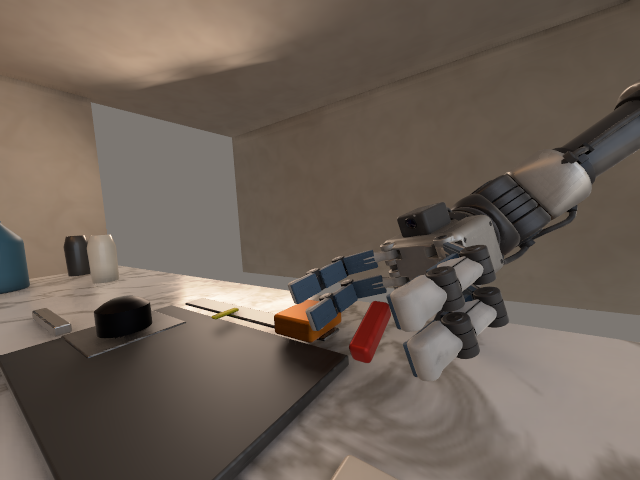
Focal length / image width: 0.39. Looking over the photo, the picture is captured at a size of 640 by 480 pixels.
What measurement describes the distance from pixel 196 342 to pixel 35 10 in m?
3.319

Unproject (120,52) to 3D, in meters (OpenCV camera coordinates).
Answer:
(-1.953, -1.836, 2.619)

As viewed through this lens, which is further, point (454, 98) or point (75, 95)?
point (75, 95)

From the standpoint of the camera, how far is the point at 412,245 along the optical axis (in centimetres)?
23.8

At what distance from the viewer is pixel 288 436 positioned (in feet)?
0.548

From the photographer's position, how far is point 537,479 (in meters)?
0.132

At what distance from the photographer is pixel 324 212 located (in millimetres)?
4339

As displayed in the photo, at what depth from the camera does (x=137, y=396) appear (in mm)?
199

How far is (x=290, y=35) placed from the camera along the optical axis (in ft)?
8.245

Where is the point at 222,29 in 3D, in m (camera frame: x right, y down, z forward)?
(-0.869, -1.877, 2.385)

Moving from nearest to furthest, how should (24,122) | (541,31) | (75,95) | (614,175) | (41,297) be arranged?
1. (41,297)
2. (614,175)
3. (541,31)
4. (24,122)
5. (75,95)

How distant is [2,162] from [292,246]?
143.03 inches

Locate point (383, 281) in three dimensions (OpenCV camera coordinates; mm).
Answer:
(65, 42, 272)

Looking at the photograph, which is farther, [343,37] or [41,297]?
[343,37]

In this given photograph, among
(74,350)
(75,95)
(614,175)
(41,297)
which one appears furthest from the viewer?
(75,95)

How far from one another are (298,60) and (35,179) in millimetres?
3306

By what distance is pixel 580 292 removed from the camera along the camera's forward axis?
2681 mm

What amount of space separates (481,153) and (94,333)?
360.7 cm

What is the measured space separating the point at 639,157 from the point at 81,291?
12.781ft

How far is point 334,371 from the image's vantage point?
8.70 inches

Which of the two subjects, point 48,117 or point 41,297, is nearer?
point 41,297

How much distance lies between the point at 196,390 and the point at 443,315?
0.186m

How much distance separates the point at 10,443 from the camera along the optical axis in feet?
0.571
